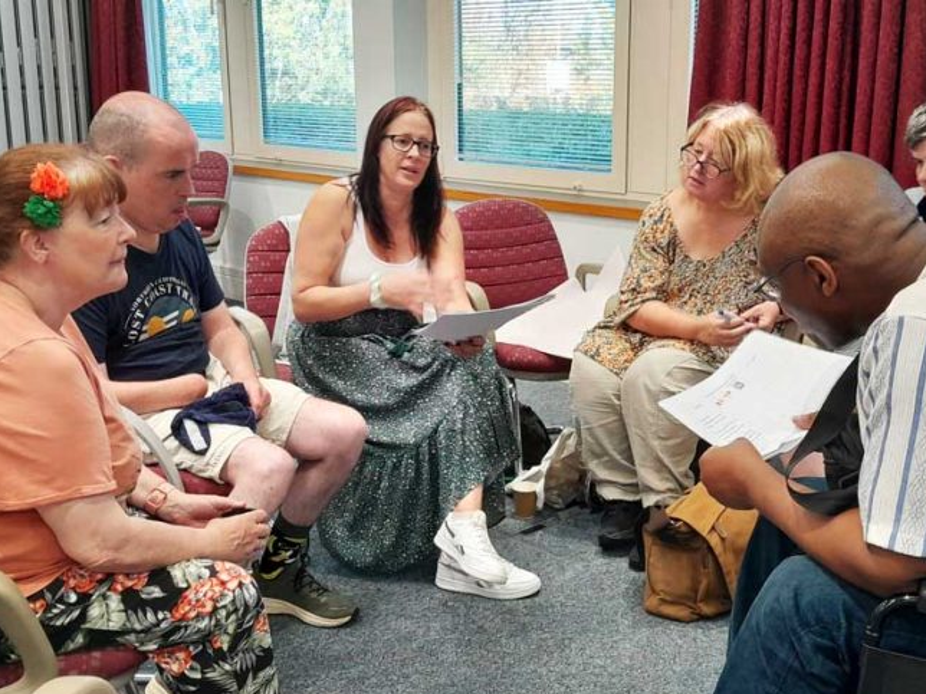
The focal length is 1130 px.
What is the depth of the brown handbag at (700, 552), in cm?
252.9
